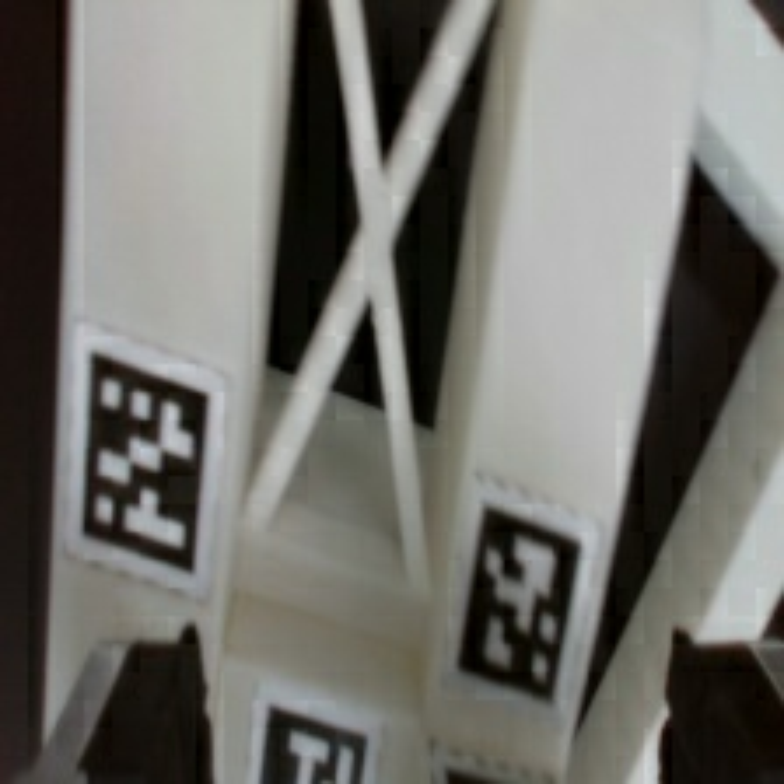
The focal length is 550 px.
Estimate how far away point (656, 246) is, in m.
0.098
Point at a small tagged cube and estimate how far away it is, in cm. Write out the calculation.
Position in the image: (145, 432)
Opposite edges: (73, 453), (219, 467)
Span in pixels = √((219 − 73)² + (467 − 453)²) = 147 px
True span ≈ 2.5 cm
Distance = focal length × true span / span in pixels = 550 × 2.5 / 147 = 9.4 cm
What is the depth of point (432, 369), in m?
0.201
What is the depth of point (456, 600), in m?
0.107
